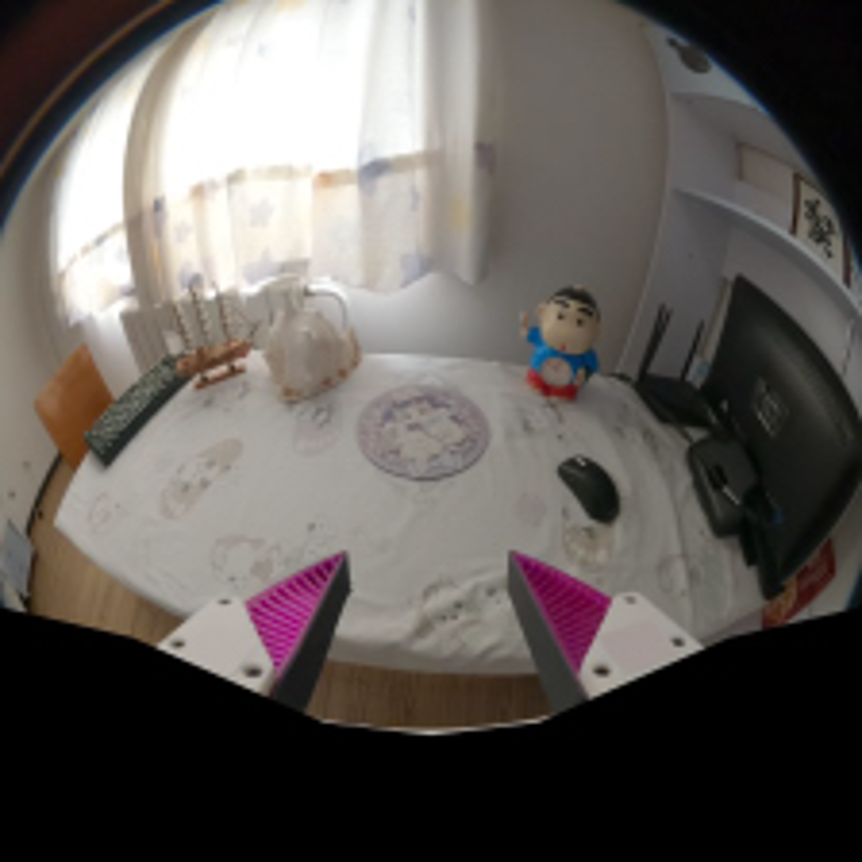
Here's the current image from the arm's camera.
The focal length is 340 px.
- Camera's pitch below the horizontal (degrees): 45
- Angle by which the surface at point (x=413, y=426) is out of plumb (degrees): 90
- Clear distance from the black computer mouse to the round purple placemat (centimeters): 12.4
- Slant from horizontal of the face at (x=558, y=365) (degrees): 88
